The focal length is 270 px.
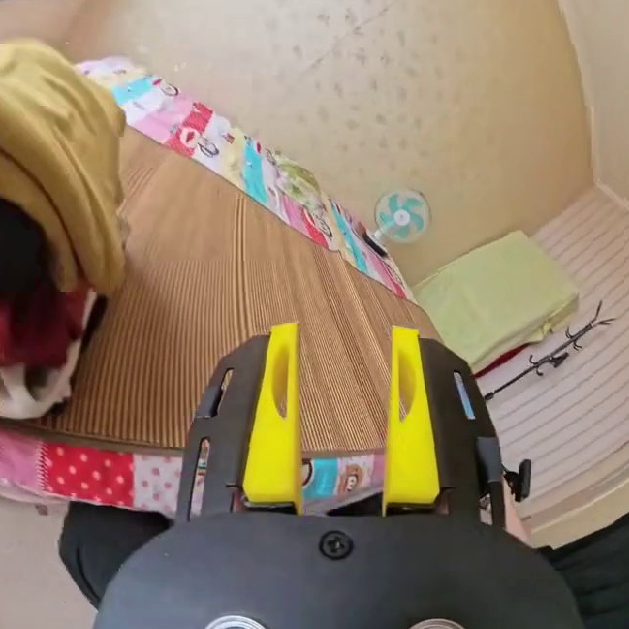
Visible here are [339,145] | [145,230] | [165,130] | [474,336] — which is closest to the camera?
[145,230]

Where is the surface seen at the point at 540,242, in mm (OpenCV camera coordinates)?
(2294, -790, 2188)

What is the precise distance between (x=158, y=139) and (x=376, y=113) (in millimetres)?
1260

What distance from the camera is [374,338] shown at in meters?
0.885

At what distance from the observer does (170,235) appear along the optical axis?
51.0 cm

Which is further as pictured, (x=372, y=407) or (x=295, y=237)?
(x=295, y=237)

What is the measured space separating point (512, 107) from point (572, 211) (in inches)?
60.58

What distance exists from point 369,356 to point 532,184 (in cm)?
243.3

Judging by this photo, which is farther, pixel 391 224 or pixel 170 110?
pixel 391 224

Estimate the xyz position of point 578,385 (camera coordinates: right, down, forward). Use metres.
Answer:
(2.279, 0.588, 1.639)

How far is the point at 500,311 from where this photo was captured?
6.541ft

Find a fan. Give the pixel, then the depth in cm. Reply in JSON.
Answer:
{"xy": [401, 215], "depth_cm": 162.1}

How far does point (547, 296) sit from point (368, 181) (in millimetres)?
1727

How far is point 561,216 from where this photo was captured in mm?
2073

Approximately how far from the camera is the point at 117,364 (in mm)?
299

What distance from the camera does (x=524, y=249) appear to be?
6.639ft

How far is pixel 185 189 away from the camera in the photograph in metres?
0.646

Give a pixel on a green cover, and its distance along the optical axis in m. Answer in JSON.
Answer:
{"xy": [495, 293], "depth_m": 2.067}

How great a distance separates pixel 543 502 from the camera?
5.023 ft

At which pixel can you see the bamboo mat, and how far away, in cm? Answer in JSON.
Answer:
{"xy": [267, 284], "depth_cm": 65.0}
